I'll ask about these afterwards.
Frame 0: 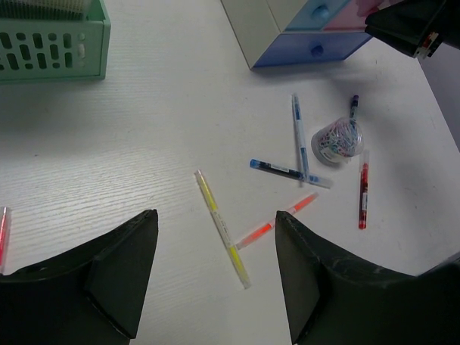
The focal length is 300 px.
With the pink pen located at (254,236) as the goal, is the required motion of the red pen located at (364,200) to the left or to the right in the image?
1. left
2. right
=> 1.
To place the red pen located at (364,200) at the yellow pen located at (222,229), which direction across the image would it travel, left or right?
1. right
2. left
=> 2.
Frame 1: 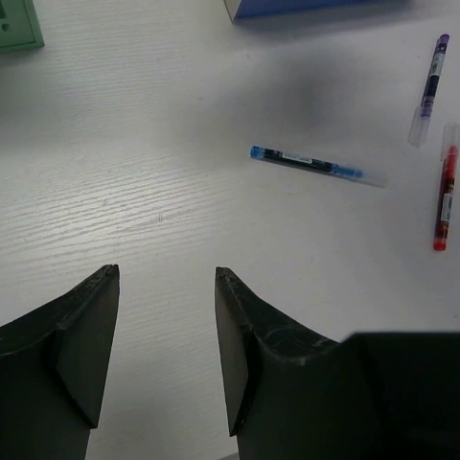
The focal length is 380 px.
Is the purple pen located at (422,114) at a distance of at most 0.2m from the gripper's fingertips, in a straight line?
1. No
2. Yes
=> 1.
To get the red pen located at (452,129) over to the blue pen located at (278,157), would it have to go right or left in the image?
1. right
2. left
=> 2.
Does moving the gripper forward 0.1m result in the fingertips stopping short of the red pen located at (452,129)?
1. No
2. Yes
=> 2.
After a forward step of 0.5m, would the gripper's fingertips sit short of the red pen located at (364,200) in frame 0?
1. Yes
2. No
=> 2.
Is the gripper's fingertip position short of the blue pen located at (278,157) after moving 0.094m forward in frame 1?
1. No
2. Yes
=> 2.
